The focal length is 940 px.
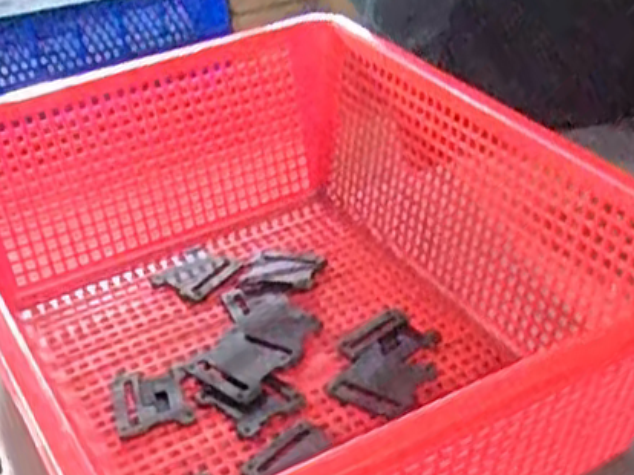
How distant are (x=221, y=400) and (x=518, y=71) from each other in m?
0.417

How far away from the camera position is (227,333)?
56.8cm

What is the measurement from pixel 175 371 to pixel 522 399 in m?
0.253

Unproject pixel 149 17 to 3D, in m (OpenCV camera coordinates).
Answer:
(-0.466, -0.608, 2.633)

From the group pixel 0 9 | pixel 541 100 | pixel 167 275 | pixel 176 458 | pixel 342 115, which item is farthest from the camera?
pixel 0 9

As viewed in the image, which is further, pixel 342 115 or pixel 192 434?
pixel 342 115

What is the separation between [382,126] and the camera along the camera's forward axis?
2.223 feet

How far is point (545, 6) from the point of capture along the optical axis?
75.7 centimetres

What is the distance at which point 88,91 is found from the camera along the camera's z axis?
1.962 feet

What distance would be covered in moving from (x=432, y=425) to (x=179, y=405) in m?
0.226

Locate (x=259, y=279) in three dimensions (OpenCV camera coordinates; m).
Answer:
(-0.038, 0.028, 0.620)

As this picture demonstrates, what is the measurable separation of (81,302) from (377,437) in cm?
33.6

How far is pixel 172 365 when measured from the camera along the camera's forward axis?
0.551 metres

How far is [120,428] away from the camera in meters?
0.509

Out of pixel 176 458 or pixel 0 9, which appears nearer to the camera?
pixel 176 458

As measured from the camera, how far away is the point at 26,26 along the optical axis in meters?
2.252

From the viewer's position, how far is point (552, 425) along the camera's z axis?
0.408 meters

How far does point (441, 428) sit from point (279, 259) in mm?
321

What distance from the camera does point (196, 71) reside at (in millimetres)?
634

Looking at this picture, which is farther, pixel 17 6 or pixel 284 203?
pixel 17 6

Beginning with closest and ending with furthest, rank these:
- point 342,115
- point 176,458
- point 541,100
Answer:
point 176,458 → point 342,115 → point 541,100

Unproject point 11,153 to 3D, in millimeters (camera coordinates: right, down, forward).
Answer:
(-194, -53, 597)

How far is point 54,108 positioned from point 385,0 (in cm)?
28.9
